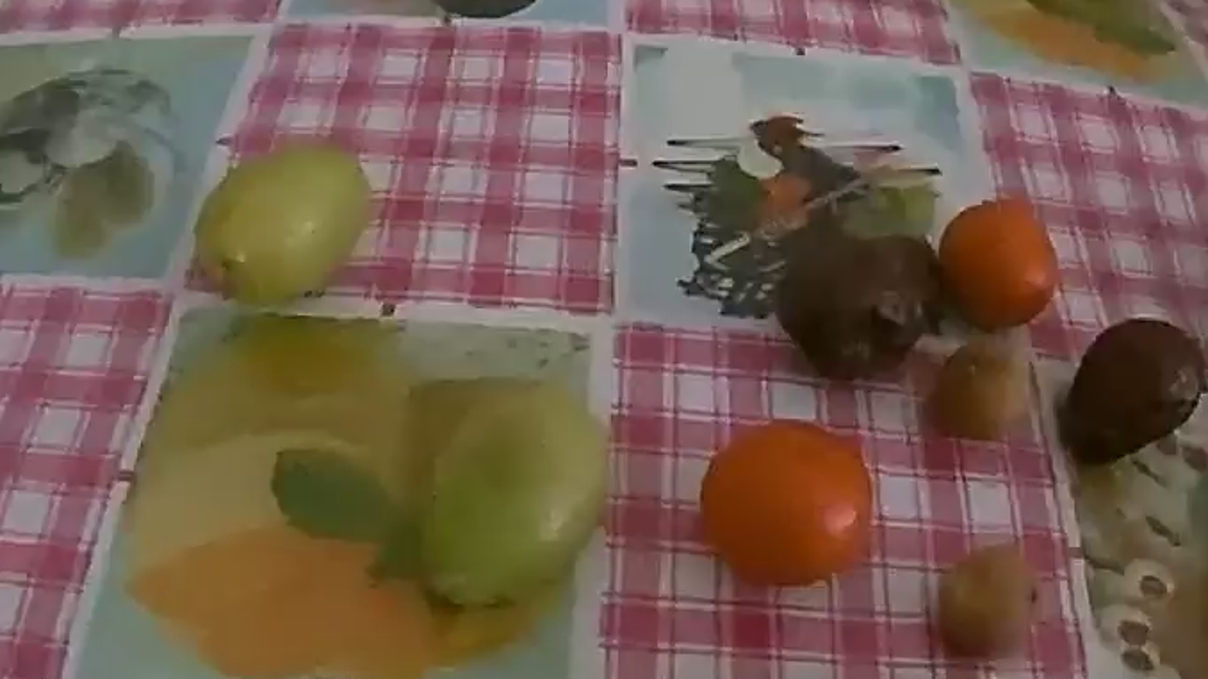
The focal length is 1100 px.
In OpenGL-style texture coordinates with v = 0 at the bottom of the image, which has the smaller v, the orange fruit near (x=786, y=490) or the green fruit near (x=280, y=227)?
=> the orange fruit
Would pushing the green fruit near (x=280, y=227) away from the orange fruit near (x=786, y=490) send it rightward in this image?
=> no
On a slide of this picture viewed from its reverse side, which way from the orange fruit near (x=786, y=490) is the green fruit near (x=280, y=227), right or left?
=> right
